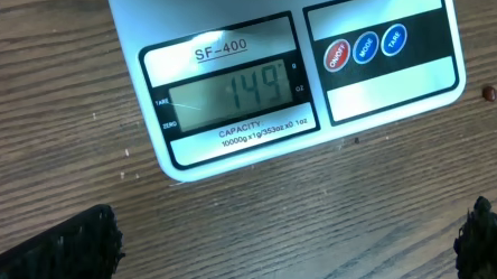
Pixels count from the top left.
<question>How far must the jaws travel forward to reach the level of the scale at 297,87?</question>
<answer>81 millimetres</answer>
